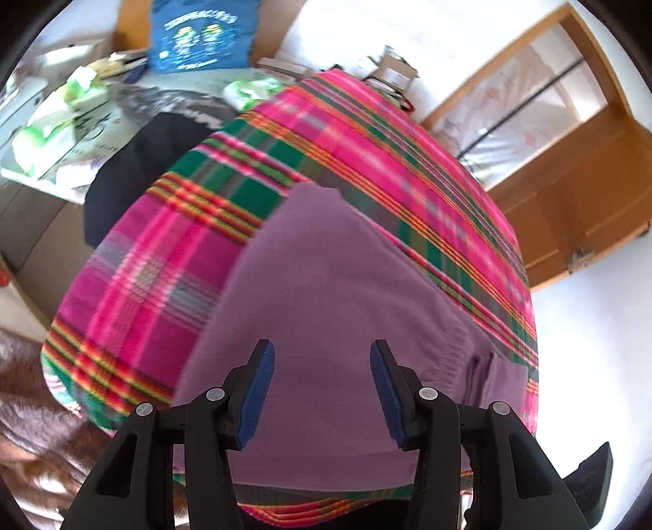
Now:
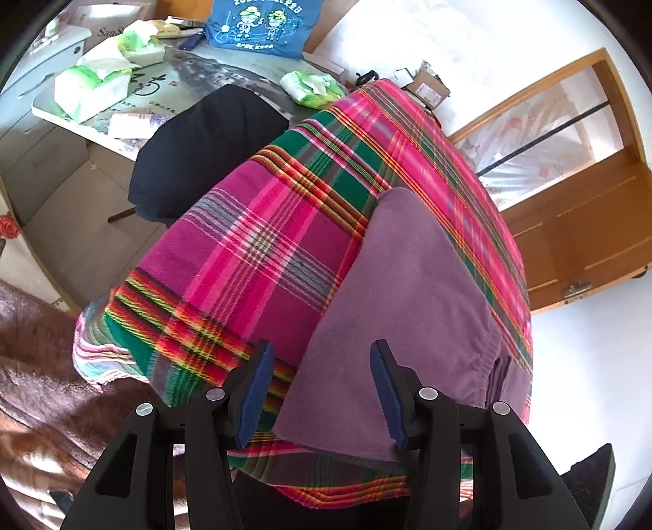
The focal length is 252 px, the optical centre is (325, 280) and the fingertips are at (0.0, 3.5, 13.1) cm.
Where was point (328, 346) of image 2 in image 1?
[204, 370]
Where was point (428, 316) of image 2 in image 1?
[344, 324]
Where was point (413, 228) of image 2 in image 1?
[316, 227]
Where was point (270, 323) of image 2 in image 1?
[154, 352]
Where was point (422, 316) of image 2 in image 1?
[335, 324]
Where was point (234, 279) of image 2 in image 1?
[122, 314]
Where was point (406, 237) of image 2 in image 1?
[305, 239]
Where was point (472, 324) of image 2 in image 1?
[416, 325]
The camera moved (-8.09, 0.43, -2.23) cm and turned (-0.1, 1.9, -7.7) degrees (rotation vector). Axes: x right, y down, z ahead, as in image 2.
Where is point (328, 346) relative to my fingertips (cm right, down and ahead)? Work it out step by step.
Match in image 1: (204, 370)
Lens distortion: too large to triangulate
Estimated depth: about 13.6 cm
Right of the camera = (x - centre x) * depth / focal length = (328 - 325) * 13.6 / 252 = 0.2 cm
Down from the camera = (y - centre y) * depth / focal length = (346 - 280) * 13.6 / 252 = 3.6 cm
From the fingertips = (right, down, depth) - fingertips = (0.2, 3.6, 13.6) - (0.0, 3.5, 13.1) = (0.2, 0.1, 0.5) cm
Between the fingers? yes
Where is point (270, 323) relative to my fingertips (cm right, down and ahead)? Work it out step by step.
Match in image 1: (154, 352)
Lens distortion: too large to triangulate
Estimated depth: about 14.1 cm
Right of the camera = (x - centre x) * depth / focal length = (270 - 325) * 14.1 / 252 = -3.1 cm
Down from the camera = (y - centre y) * depth / focal length = (323 - 280) * 14.1 / 252 = 2.4 cm
From the fingertips = (right, down, depth) - fingertips = (-3.1, 2.4, 14.1) - (0.0, 3.5, 13.1) = (-3.1, -1.1, 1.0) cm
Between the fingers? maybe
